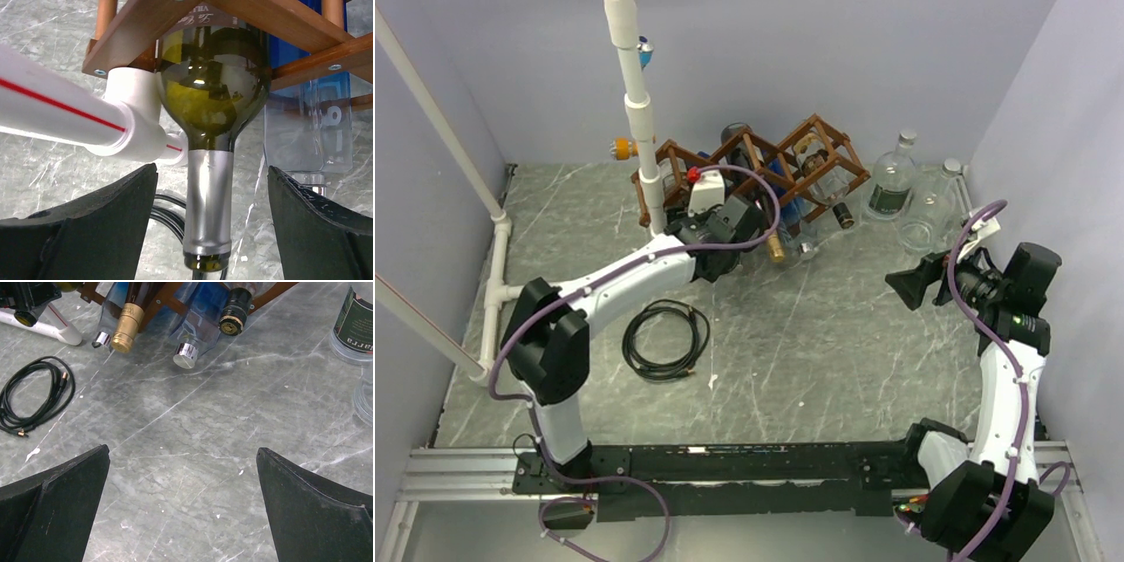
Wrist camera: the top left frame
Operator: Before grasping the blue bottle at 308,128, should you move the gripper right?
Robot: yes
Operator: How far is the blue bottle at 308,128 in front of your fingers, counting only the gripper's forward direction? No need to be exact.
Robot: 2 inches
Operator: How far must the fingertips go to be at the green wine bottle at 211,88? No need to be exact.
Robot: 2 inches
